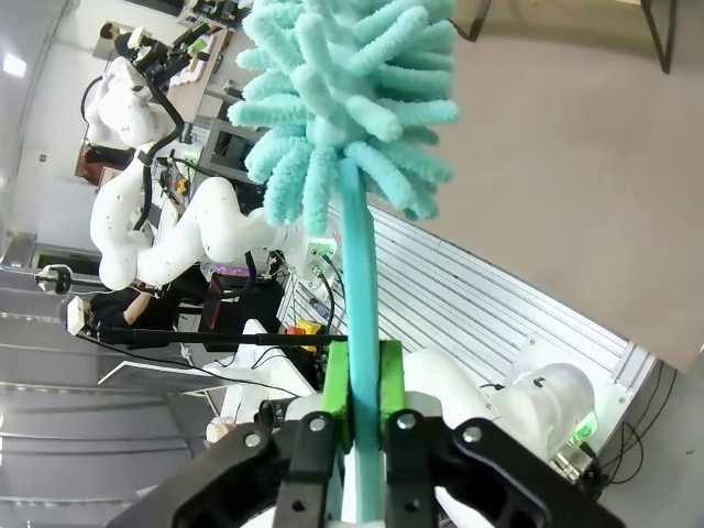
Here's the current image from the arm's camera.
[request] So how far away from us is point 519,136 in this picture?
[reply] 23.7 inches
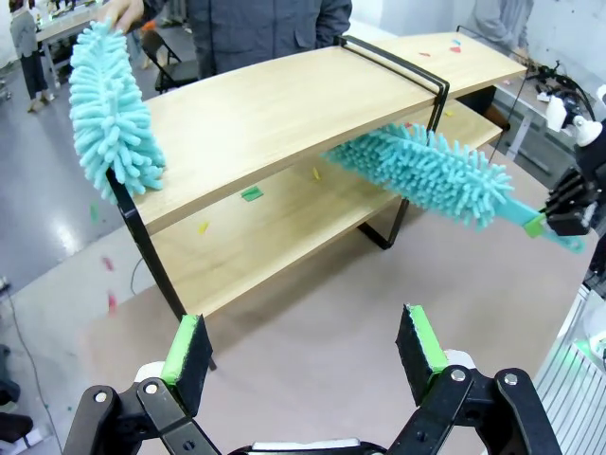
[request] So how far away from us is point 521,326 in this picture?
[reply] 22.5 inches
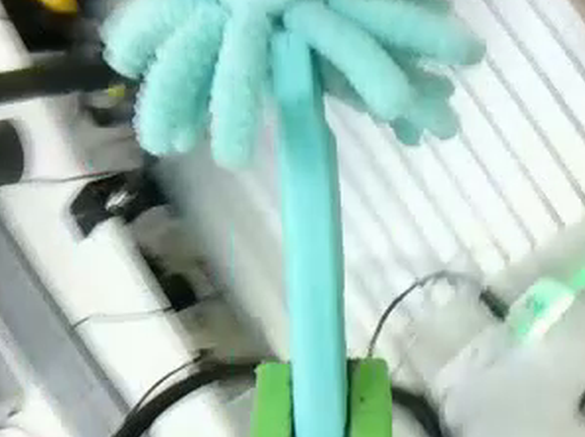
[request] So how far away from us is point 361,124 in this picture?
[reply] 25.8 inches
